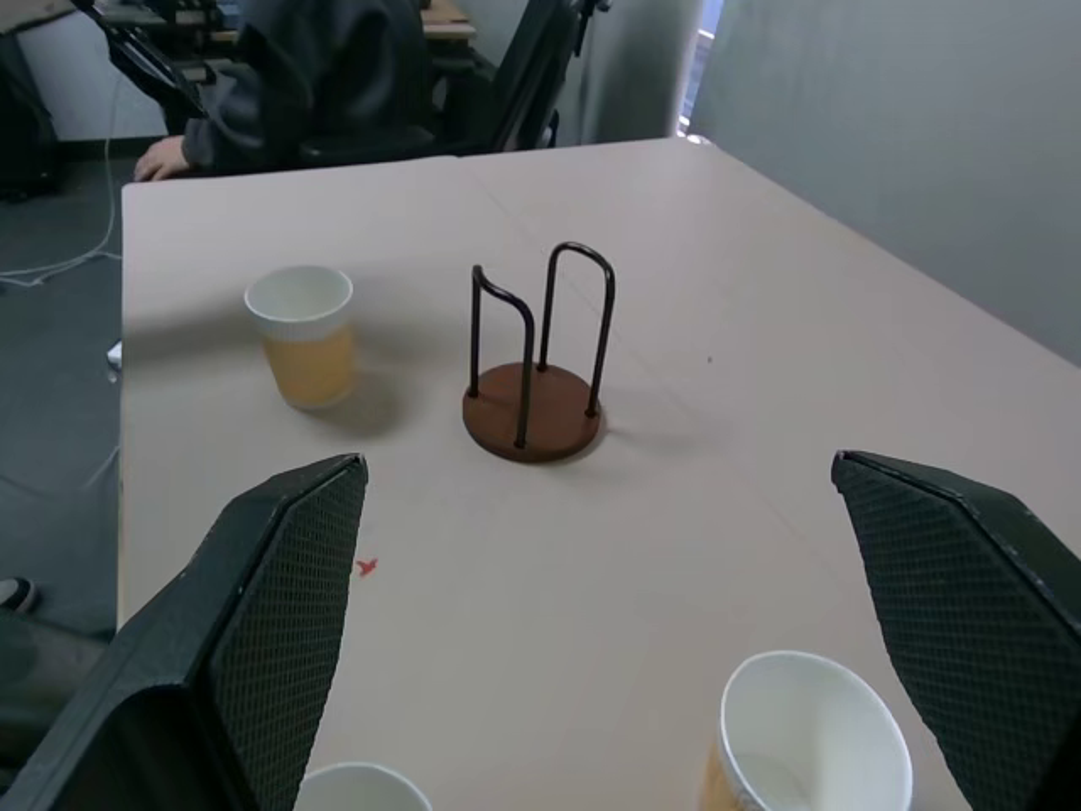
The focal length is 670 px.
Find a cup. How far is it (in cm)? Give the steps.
Pixel: (298, 304)
Opposite edges: (298, 267), (298, 408)
Span in pixels = 408 - 267 = 141 px
True span ~ 10.1 cm
Distance = focal length * true span / span in pixels = 670 * 10.1 / 141 = 48.0 cm
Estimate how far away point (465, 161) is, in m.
0.871
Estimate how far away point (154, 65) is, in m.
0.395
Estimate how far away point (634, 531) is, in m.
0.413
